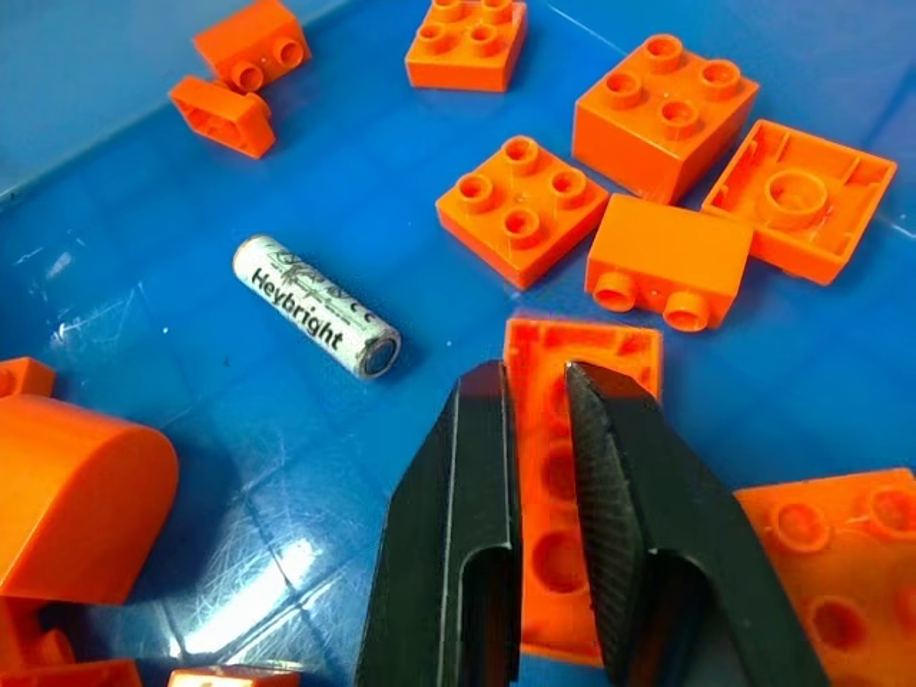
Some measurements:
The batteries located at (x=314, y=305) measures 14 millimetres across.
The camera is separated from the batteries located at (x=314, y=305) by 132 millimetres.
